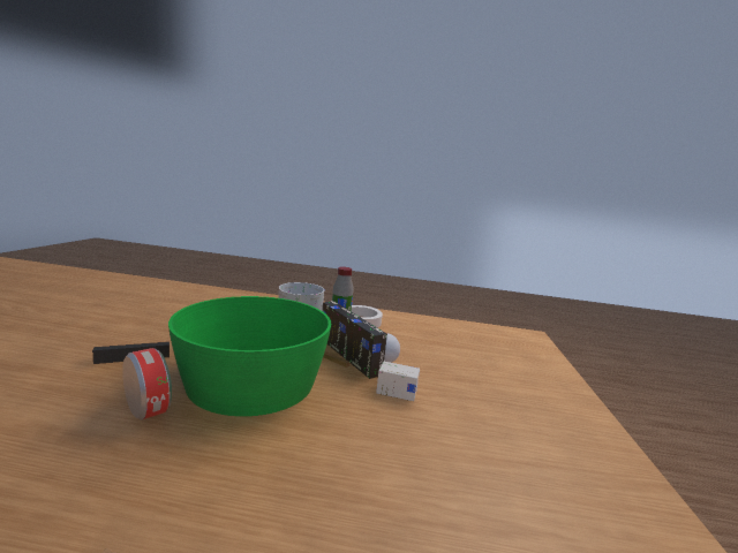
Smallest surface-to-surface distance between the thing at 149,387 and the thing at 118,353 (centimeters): 11.9
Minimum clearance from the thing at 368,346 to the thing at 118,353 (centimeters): 27.5
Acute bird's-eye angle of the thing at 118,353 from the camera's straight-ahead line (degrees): 63
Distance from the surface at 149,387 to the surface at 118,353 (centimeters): 21.4
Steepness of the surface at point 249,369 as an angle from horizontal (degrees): 80
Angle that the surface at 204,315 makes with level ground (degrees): 81
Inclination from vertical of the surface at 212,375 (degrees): 11
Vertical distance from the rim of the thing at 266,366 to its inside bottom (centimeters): 10.2
